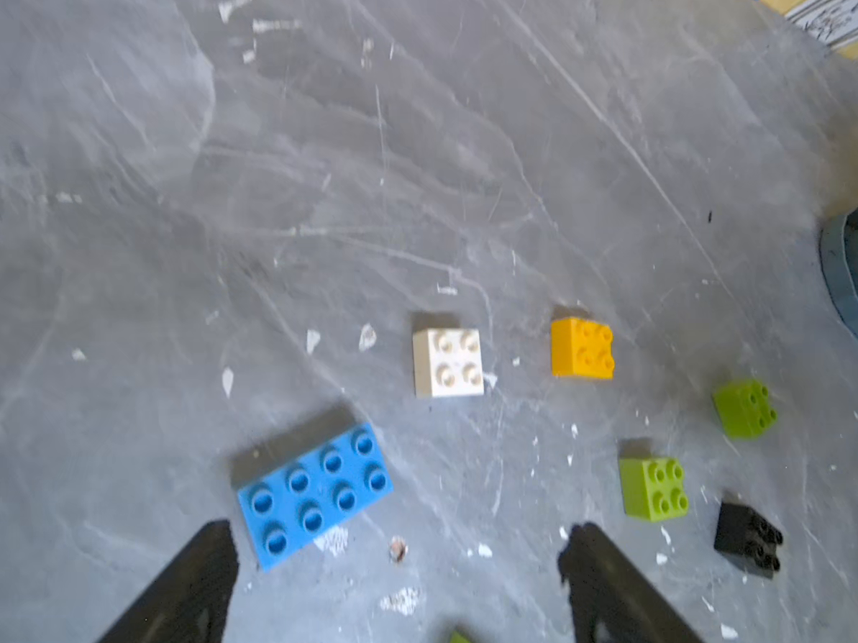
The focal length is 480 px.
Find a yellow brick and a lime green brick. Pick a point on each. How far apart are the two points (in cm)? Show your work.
Yellow brick: at (582, 339), depth ≈ 28.9 cm
Lime green brick: at (654, 495), depth ≈ 28.7 cm
Gap in the image plane ≈ 9.6 cm
Depth gap = 28.9 − 28.7 = 0.2 cm
Straight-line distance = √(gap in the image plane² + depth gap²) = √(9.6² + 0.2²) = 9.6 cm
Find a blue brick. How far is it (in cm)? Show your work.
Pixel: (323, 485)
Edges: (250, 531), (383, 458)
Apparent size = √((383 − 250)² + (531 − 458)²) = 152 px
True size ≈ 6.2 cm
Distance = focal length × true size ÷ apparent size = 480 × 6.2 ÷ 152 = 19.6 cm
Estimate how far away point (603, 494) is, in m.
0.294
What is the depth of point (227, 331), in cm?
22.4
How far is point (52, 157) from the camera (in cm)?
20.9
